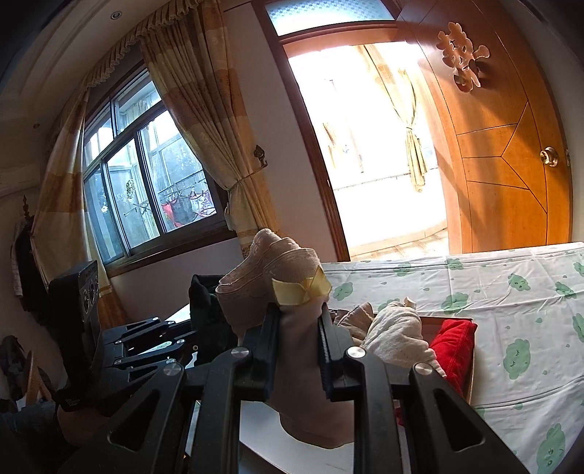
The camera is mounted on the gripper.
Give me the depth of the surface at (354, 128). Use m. roughly 2.309 metres
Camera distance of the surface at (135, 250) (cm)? roughly 156.7 centimetres
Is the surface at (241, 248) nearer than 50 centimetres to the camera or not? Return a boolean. false
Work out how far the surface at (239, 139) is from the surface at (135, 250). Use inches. roughly 52.2 inches
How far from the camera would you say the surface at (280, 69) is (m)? roughly 0.930 metres
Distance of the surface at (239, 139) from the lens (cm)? roughly 101.9 centimetres
